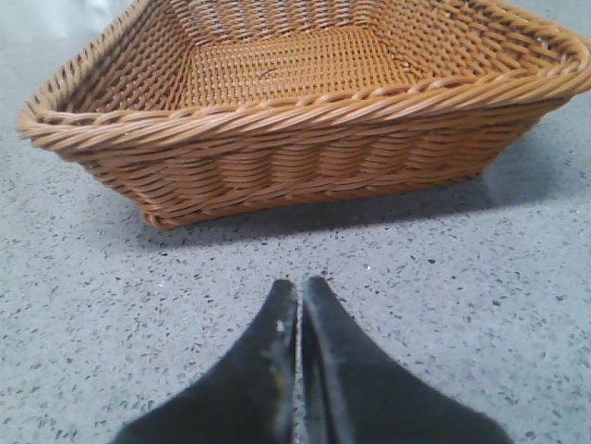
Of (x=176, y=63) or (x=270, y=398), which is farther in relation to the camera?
(x=176, y=63)

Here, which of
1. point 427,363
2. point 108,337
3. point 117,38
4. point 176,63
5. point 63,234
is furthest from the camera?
point 176,63

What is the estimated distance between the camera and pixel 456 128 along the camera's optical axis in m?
0.185

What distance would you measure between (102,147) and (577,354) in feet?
0.583

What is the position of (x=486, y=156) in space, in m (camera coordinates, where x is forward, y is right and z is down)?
(0.211, 0.087, -0.022)

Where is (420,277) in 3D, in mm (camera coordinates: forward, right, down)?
(186, 51, 30)

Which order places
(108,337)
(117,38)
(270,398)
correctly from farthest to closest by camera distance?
1. (117,38)
2. (108,337)
3. (270,398)

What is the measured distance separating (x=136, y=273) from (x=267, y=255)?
2.32 inches

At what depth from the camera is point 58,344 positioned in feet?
0.577

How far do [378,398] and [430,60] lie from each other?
0.287m

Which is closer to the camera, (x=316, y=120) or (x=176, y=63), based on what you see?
(x=316, y=120)

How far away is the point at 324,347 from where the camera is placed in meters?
0.079

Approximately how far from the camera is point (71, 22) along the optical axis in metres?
0.562

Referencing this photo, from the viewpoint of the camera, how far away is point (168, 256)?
211mm

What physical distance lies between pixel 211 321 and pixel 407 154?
4.23 inches

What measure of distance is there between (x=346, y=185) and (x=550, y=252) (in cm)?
9.0

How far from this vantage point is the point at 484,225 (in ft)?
0.685

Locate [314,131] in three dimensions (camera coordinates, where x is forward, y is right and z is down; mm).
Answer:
(172, 7, -27)

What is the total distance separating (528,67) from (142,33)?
0.827 ft

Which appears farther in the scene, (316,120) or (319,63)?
(319,63)

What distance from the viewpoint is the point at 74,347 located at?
174mm

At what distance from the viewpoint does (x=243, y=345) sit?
79 mm

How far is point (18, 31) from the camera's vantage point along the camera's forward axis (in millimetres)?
572
